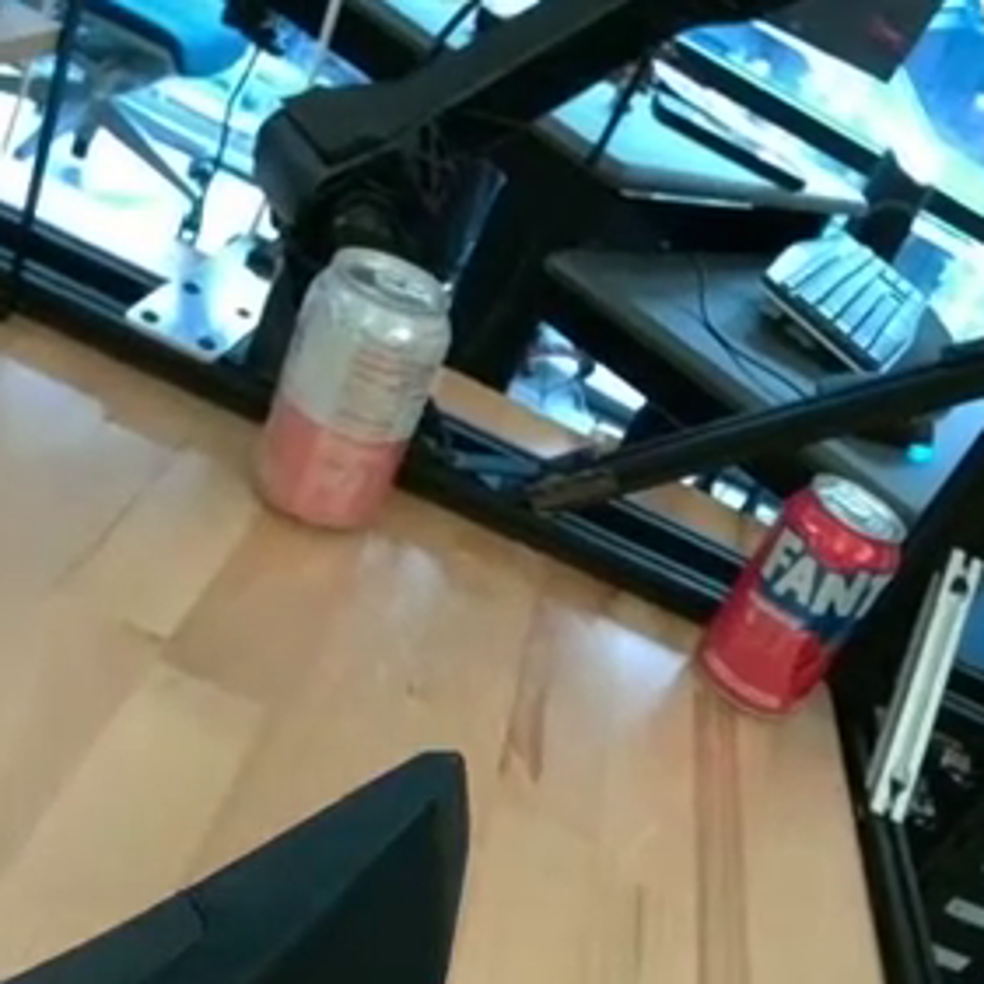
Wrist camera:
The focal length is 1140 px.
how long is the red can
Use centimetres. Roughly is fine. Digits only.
13
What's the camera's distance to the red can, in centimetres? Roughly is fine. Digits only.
55
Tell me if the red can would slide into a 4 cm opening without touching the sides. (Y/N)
N
